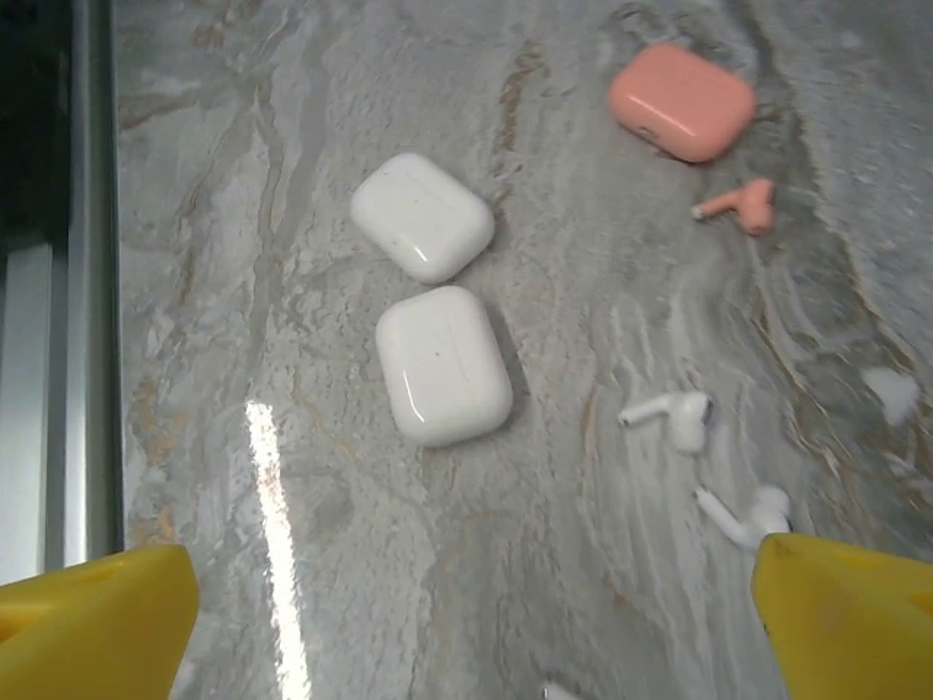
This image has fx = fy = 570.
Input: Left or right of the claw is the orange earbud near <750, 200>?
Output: right
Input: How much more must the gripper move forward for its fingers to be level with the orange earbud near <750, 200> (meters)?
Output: ~0.166 meters
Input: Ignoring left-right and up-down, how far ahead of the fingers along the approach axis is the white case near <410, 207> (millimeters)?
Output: ~167 millimeters
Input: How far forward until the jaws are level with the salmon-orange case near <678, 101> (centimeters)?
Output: ~19.7 centimeters
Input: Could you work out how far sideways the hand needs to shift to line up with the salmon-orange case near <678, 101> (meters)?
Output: 0.088 meters to the right
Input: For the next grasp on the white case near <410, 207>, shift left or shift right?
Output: left
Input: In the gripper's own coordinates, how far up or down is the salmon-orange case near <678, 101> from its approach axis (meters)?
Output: 0.062 meters up
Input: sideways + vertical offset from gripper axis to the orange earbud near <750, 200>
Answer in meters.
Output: 0.113 meters to the right, 0.026 meters up
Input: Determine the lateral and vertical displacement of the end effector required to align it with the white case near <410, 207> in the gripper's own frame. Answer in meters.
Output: 0.026 meters to the left, 0.023 meters up
